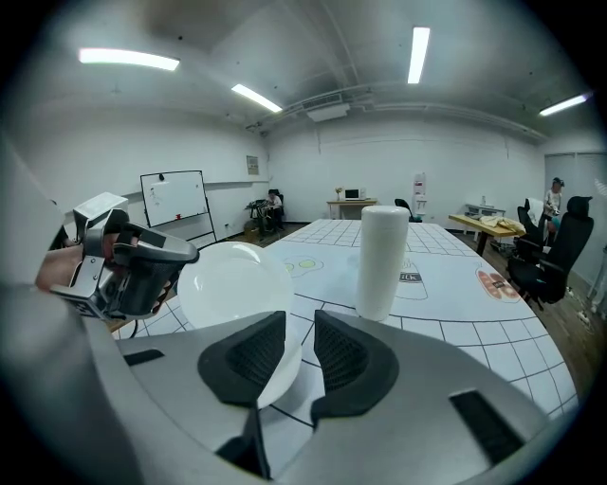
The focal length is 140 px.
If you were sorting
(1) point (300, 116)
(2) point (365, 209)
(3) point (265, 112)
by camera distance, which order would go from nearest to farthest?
1. (2) point (365, 209)
2. (3) point (265, 112)
3. (1) point (300, 116)

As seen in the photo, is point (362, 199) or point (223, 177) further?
point (223, 177)

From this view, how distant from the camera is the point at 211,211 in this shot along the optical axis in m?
2.998

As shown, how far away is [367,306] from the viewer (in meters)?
0.193

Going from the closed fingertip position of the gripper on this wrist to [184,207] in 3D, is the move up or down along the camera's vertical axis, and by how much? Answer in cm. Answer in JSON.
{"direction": "up", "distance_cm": 64.0}

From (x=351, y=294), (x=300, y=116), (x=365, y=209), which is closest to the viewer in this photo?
(x=365, y=209)

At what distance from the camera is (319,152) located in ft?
11.551

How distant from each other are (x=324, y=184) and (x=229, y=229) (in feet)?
9.185

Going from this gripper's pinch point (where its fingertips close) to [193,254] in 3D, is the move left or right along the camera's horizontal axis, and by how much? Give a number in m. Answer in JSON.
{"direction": "left", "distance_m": 0.131}

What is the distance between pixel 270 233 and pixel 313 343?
3.692 meters

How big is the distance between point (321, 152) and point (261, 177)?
1.960 metres

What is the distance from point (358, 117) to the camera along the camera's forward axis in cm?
277.7

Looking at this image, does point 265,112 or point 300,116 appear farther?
point 300,116

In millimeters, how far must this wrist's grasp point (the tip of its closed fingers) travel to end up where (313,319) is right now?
142

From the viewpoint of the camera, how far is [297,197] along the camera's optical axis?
13.786 feet

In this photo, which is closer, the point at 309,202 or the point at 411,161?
the point at 411,161

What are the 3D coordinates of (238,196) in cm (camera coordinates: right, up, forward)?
(-167.1, 113.3, 358.7)

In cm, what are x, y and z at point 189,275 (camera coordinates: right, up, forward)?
(-13.6, -4.5, 14.6)

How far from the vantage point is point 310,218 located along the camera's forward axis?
420.6 centimetres

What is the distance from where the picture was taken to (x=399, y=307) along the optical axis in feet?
0.696

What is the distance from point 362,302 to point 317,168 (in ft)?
13.267

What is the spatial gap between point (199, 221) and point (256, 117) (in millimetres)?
3055

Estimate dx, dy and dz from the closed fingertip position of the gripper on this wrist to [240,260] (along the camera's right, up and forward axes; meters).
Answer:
(-0.080, 0.021, 0.089)

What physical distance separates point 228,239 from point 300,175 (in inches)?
104.86

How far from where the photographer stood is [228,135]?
9.647 feet

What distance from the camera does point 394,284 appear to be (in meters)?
0.173

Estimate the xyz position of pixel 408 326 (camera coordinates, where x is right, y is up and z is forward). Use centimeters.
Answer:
(16.7, -13.7, 17.2)
